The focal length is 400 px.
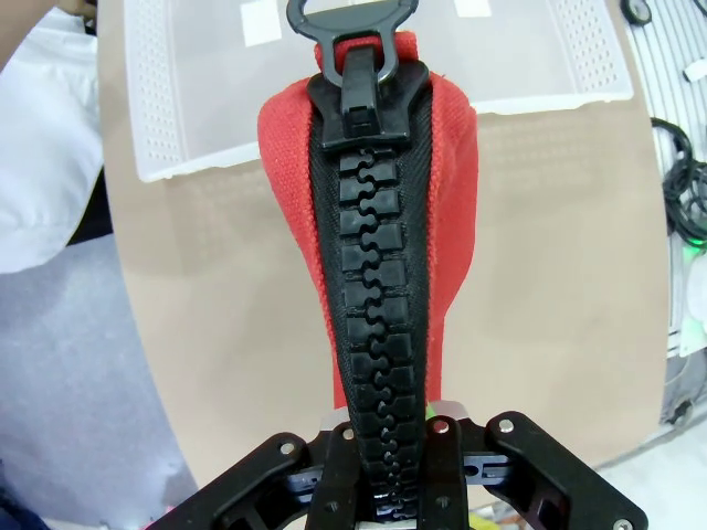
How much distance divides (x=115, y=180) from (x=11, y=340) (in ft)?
5.49

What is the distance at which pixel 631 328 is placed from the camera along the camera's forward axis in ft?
1.26

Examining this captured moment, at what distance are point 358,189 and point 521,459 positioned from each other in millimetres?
79

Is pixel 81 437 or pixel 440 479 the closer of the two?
pixel 440 479

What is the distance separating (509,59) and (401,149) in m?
0.34

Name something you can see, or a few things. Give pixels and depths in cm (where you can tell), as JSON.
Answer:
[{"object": "basket", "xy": [156, 110], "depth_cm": 30.0}, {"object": "pouch", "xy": [453, 188]}]

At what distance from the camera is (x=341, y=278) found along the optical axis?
0.267ft

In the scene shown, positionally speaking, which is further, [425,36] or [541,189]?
[541,189]

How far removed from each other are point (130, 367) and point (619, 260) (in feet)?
5.01

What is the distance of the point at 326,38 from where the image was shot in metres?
0.10

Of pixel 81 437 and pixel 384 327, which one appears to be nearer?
pixel 384 327

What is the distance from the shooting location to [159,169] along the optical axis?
0.30 m

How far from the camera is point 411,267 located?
0.08 m

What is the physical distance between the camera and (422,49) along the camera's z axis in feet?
1.10

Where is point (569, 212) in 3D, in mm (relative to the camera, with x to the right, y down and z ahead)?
(216, -59, 363)

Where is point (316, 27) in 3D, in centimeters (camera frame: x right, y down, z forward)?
(-1.1, -6.7, 9.5)

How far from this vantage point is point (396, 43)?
95 millimetres

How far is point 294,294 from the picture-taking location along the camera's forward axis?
0.37m
